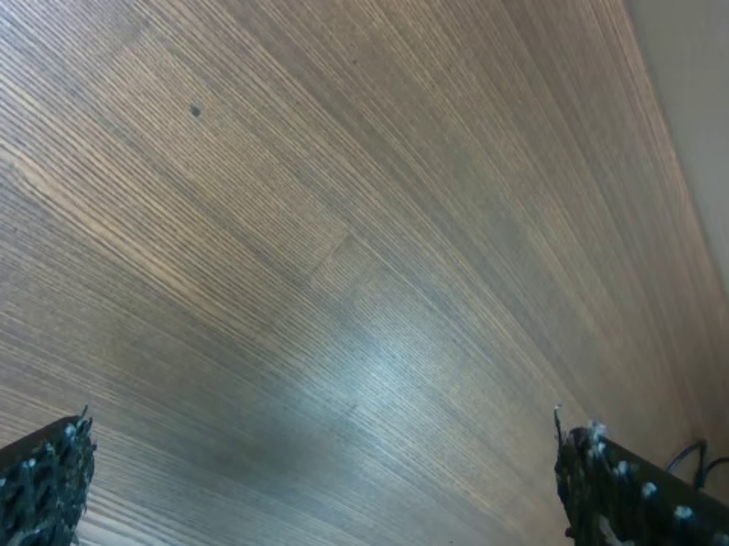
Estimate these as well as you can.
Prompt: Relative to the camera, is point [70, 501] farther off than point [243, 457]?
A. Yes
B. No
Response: B

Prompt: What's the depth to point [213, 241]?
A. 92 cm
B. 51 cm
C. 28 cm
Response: C

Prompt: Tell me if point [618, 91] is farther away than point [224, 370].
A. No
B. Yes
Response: B

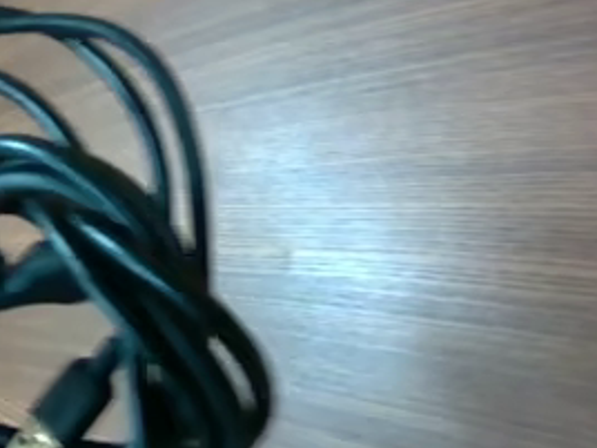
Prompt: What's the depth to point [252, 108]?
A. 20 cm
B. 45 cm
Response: B

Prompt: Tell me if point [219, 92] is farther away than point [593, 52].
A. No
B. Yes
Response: B

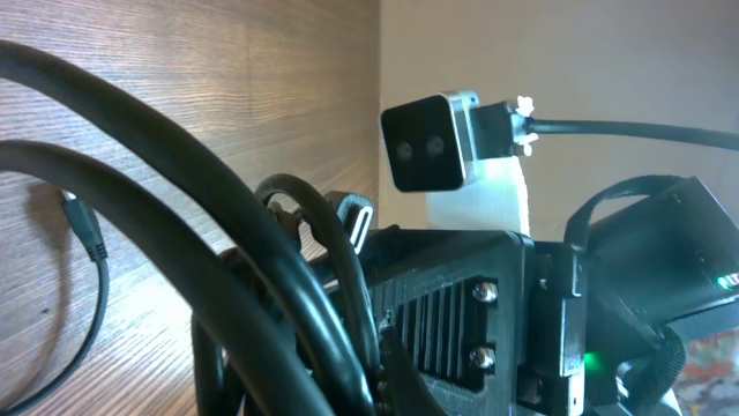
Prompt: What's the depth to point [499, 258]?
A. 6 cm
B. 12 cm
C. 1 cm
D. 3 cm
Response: B

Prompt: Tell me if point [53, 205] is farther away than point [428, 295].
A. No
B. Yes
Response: B

